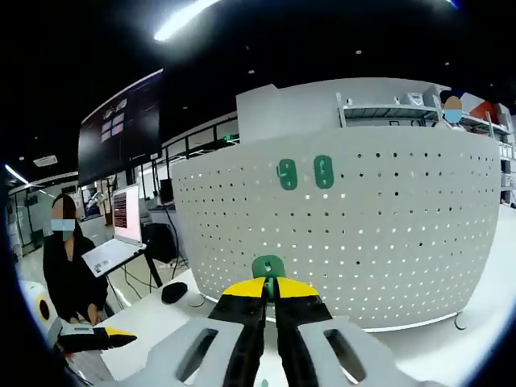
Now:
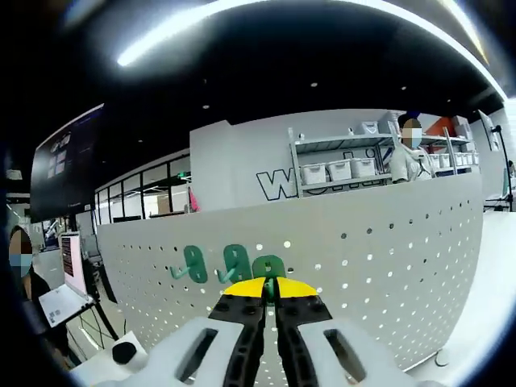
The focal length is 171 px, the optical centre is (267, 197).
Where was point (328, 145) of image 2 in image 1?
[375, 112]
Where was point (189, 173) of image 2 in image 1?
[236, 136]
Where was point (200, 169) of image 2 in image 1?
[247, 131]
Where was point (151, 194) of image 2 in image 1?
[197, 157]
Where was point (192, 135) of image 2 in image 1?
[238, 99]
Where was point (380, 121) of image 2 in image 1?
[425, 93]
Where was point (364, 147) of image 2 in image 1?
[410, 118]
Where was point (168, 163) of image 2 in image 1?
[214, 126]
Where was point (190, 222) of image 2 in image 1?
[287, 141]
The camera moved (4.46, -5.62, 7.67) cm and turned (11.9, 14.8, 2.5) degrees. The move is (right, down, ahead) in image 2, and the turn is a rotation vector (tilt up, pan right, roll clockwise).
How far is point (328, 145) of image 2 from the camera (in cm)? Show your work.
Match in image 1: (375, 112)
Lens distortion: too large to triangulate
Depth ~ 227.2 cm
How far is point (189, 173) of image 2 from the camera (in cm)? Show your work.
Match in image 1: (236, 136)
Lens distortion: too large to triangulate
Depth ~ 353.1 cm
